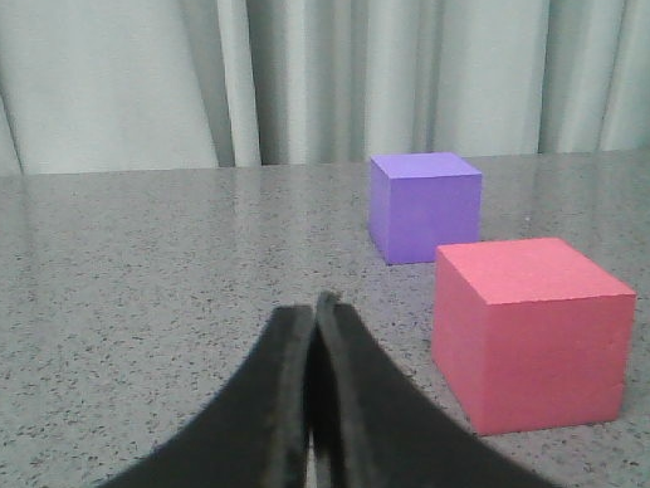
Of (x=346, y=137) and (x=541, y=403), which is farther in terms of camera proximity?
(x=346, y=137)

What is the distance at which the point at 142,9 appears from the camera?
1.892 feet

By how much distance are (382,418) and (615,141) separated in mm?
705

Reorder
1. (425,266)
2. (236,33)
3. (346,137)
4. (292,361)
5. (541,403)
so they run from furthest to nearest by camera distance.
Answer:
(346,137), (236,33), (425,266), (541,403), (292,361)

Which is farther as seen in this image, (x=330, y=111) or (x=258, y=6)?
(x=330, y=111)

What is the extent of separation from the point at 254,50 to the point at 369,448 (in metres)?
0.601

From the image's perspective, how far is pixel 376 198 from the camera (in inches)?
16.97

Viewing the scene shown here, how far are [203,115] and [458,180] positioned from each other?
32.8cm

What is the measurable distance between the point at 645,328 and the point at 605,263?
0.086m

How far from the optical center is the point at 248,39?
601 mm

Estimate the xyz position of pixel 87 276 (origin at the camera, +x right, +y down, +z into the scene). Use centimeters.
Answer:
(-15.3, 2.1, 39.9)

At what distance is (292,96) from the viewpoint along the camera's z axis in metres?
0.635

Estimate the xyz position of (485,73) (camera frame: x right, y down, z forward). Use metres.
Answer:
(0.172, -0.182, 0.654)

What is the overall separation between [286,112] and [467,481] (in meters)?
0.611

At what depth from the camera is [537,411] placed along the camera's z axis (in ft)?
0.835

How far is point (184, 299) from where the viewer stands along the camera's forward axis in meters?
0.365

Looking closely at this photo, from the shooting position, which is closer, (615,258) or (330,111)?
(615,258)

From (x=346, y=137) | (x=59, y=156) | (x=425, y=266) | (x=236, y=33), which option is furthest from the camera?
(x=346, y=137)

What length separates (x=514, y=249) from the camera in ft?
0.920

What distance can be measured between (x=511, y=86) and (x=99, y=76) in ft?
1.394

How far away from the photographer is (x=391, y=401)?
0.271 feet

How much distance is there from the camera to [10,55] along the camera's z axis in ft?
1.922

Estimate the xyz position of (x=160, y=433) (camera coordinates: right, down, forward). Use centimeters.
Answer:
(-6.7, 7.7, 25.7)
